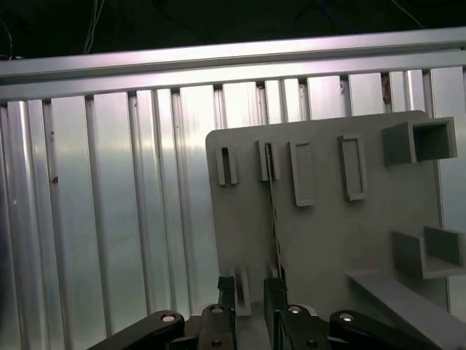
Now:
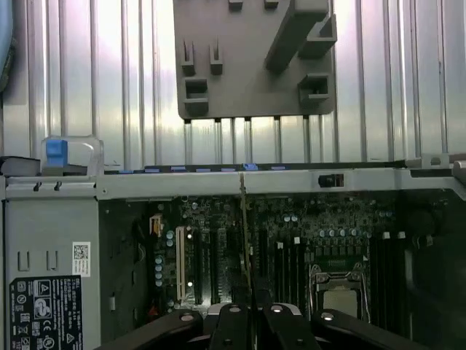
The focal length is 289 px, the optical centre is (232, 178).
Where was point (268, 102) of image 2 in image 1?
hidden
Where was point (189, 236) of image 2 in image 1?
out of view
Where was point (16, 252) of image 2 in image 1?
out of view
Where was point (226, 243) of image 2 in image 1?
out of view
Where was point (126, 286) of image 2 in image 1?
out of view
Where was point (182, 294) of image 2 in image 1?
out of view
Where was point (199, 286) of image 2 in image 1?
out of view
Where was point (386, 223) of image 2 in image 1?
out of view
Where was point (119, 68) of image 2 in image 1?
[142, 299]
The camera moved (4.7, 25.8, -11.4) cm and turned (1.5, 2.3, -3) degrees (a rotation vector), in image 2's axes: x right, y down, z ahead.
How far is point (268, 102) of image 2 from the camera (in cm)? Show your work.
Same point in image 1: hidden, so can't triangulate
Depth by eye ≈ 38.0 cm
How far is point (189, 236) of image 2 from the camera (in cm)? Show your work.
Same point in image 1: out of view, so can't triangulate
Depth by eye ≈ 34.9 cm
